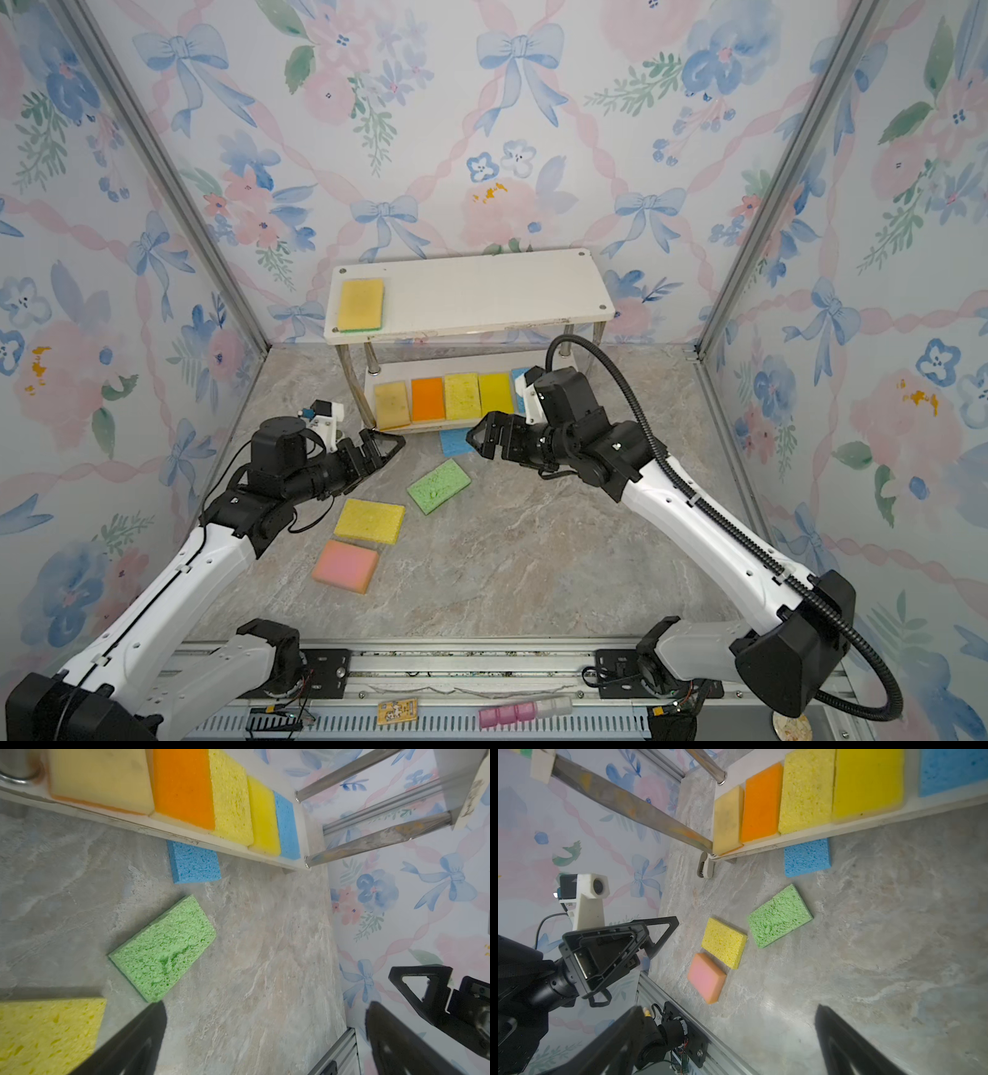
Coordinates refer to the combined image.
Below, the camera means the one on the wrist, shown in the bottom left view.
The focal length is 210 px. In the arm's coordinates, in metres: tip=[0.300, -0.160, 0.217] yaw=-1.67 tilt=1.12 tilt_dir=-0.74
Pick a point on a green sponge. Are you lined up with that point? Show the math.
Green sponge: at (164, 948)
Spot straight below the gripper: (106, 991)
Error right in the picture ≈ 0.044 m
Error up in the picture ≈ 0.043 m
Picture right, in the arm's axes = (cos(yaw), sin(yaw)) = (cos(-1.67), sin(-1.67)) = (-0.099, -0.995)
Picture up, in the arm's axes = (-sin(yaw), cos(yaw)) = (0.995, -0.099)
Move = error right × picture right + error up × picture up = 0.044 × (-0.099, -0.995) + 0.043 × (0.995, -0.099) = (0.038, -0.048) m
Target = tip + move = (0.300, -0.160) + (0.038, -0.048) = (0.338, -0.208) m
Length of the move = √(0.038² + (-0.048)²) = 0.061 m
Lined up (within 0.02 m)? 0.061 ≥ 0.02, so no
